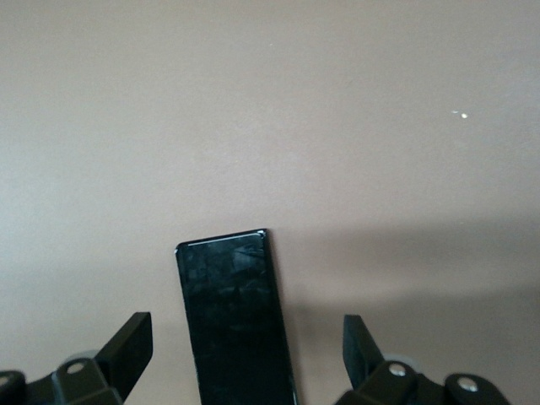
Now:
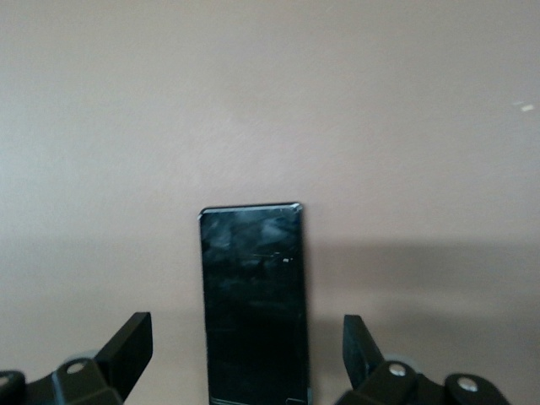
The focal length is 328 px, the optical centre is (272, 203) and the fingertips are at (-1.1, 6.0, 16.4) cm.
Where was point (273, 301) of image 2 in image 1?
[251, 323]
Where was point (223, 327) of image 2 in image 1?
[208, 353]
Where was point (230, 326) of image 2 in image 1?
[215, 351]
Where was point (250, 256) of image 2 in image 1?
[225, 284]
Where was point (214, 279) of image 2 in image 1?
[195, 309]
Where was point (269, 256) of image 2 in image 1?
[243, 281]
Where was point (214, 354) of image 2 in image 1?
[204, 378]
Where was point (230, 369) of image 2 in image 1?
[220, 391]
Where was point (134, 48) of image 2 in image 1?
[99, 101]
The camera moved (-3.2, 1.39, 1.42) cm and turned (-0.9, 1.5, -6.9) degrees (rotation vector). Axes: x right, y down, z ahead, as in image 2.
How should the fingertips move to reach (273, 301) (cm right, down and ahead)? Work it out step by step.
Match in image 1: (251, 323)
Lens distortion: small
Without the rotation = (251, 323) rotated by (0.9, -1.5, 6.9) degrees = (229, 314)
Shift in x = 229 − 273 = -44 px
Pixels from centre = 229 − 272 = -43 px
Depth = (focal length × move right − pixels from centre × move ahead) ÷ shift = (328 × (-3.2) − (-43) × 1.42) ÷ (-44) = (-1049.6 − (-61.06)) ÷ (-44) = -988.54 ÷ (-44) = 22.5 cm
Right of the camera = (x − centre x) × depth ÷ focal length = (273 − 272) × 22.5 ÷ 328 = 0.1 cm
Down from the camera = (y − centre y) × depth ÷ focal length = (301 − 203) × 22.5 ÷ 328 = 6.7 cm
From the fingertips = (right, down, depth) − fingertips = (0.1, 6.7, 22.5) − (-1.1, 6.0, 16.4) = (1.2, 0.7, 6.1) cm
Between the fingers? no
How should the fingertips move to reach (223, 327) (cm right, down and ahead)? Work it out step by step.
Match in image 1: (208, 353)
Lens distortion: small
Without the rotation = (208, 353) rotated by (0.9, -1.5, 6.9) degrees = (182, 338)
Shift in x = 182 − 223 = -41 px
Pixels from centre = 182 − 272 = -90 px
Depth = (focal length × move right − pixels from centre × move ahead) ÷ shift = (328 × (-3.2) − (-90) × 1.42) ÷ (-41) = (-1049.6 − (-127.8)) ÷ (-41) = -921.8 ÷ (-41) = 22.5 cm
Right of the camera = (x − centre x) × depth ÷ focal length = (223 − 272) × 22.5 ÷ 328 = -3.4 cm
Down from the camera = (y − centre y) × depth ÷ focal length = (327 − 203) × 22.5 ÷ 328 = 8.5 cm
From the fingertips = (right, down, depth) − fingertips = (-3.4, 8.5, 22.5) − (-1.1, 6.0, 16.4) = (-2.3, 2.5, 6.1) cm
Between the fingers? no
